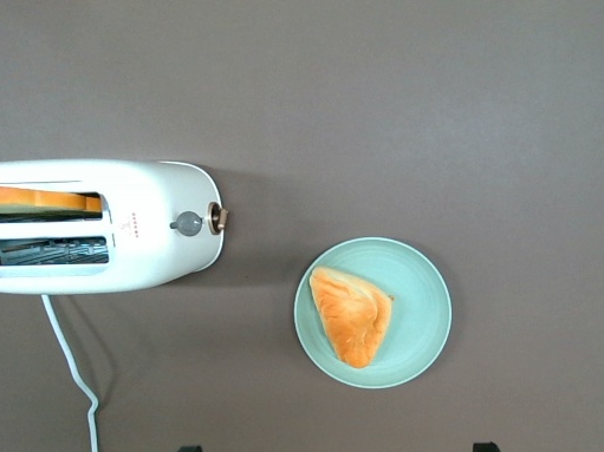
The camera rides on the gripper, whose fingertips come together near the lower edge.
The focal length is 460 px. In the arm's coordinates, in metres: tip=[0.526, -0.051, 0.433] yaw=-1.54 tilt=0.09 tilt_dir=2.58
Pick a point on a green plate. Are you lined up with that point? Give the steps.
Green plate: at (426, 308)
Going straight down, the gripper lands at: (382, 256)
Gap right in the image ≈ 0.054 m
Gap up in the image ≈ -0.068 m
Image right, in the arm's axes = (cos(yaw), sin(yaw)) = (cos(-1.54), sin(-1.54)) = (0.031, -1.000)
Image up, in the arm's axes = (-sin(yaw), cos(yaw)) = (1.000, 0.031)
Move = gap right × image right + gap up × image up = 0.054 × (0.031, -1.000) + (-0.068) × (1.000, 0.031) = (-0.066, -0.056) m
Goal = tip + move = (0.526, -0.051) + (-0.066, -0.056) = (0.460, -0.107) m
Length of the move = √((-0.066)² + (-0.056)²) = 0.087 m
Lined up (within 0.02 m)? 0.087 ≥ 0.02, so no
